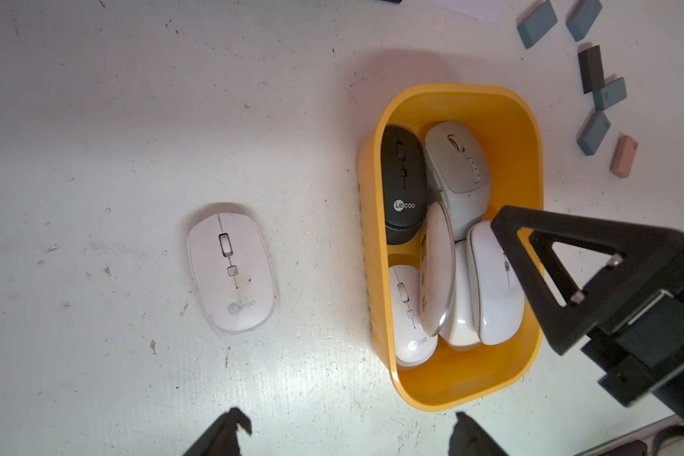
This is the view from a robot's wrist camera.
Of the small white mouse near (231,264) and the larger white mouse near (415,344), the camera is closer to the small white mouse.
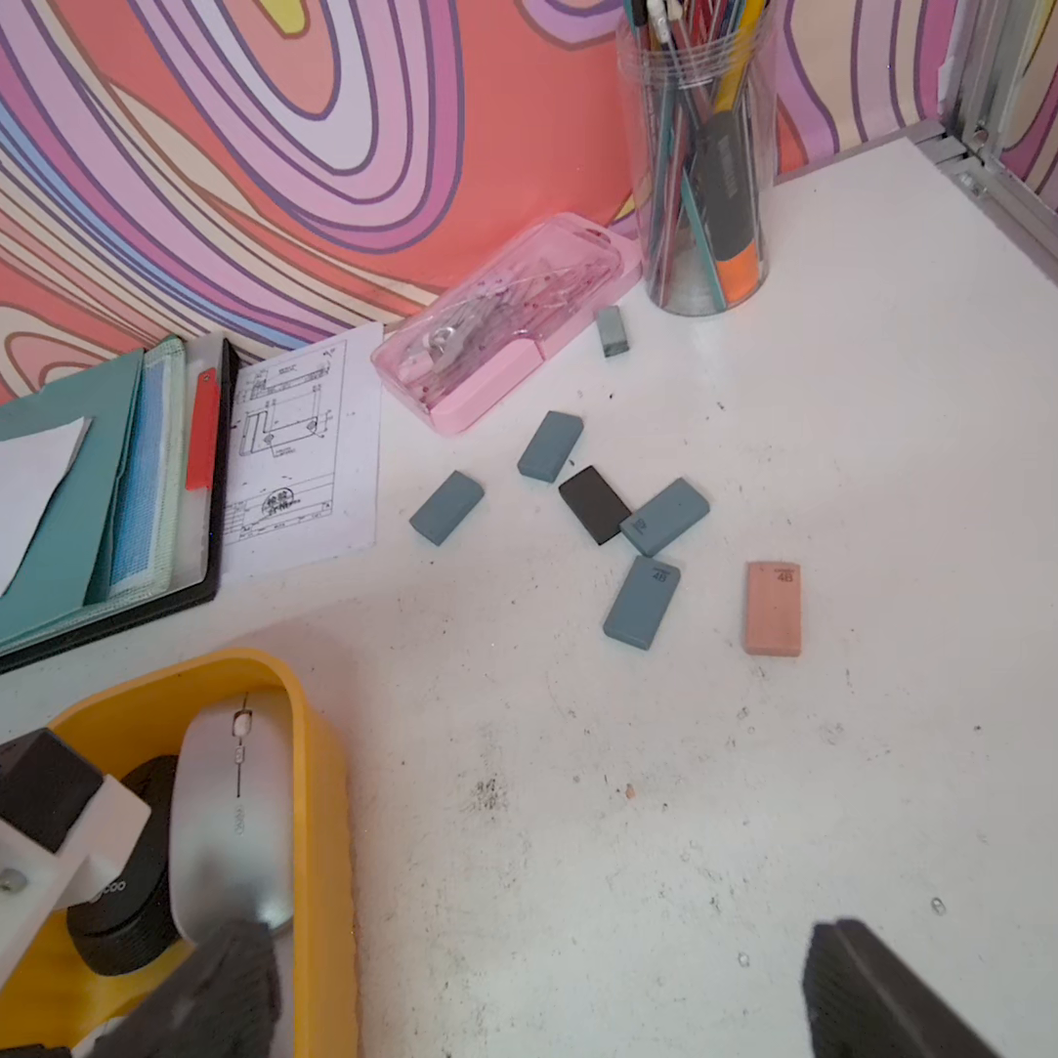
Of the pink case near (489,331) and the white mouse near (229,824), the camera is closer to the white mouse.
